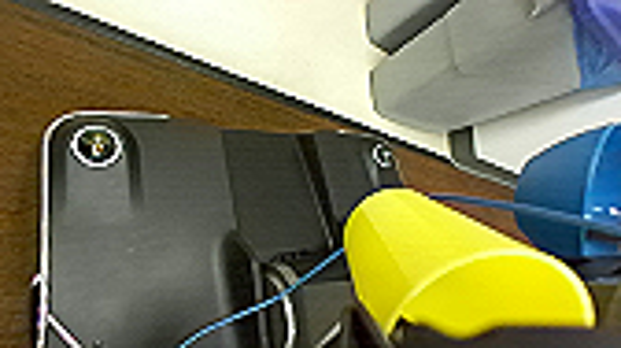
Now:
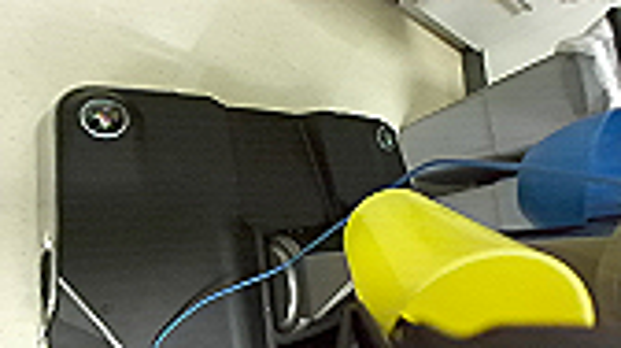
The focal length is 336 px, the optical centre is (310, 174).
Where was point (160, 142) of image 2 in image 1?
[154, 170]
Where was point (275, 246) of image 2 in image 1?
[271, 274]
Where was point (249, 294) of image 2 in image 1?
[245, 327]
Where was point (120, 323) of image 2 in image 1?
out of view
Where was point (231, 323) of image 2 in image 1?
out of view
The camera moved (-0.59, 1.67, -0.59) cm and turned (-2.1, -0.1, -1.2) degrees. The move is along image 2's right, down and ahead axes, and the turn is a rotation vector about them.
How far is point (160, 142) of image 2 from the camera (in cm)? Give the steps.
In image 1: (154, 170)
Lens distortion: small
Without the rotation = (154, 170) rotated by (2.1, 0.1, 1.2) degrees = (155, 154)
Shift in y = 154 − 142 = 12 px
Pixels from centre = 154 − 174 = -20 px
Depth = (focal length × move down − pixels from centre × move ahead) ÷ shift = (336 × 1.67 − (-20) × (-0.59)) ÷ 12 = (561.12 − 11.8) ÷ 12 = 549.32 ÷ 12 = 45.8 cm
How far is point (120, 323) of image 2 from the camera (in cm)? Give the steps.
In image 1: out of view, so can't triangulate
Depth ≈ 37.7 cm
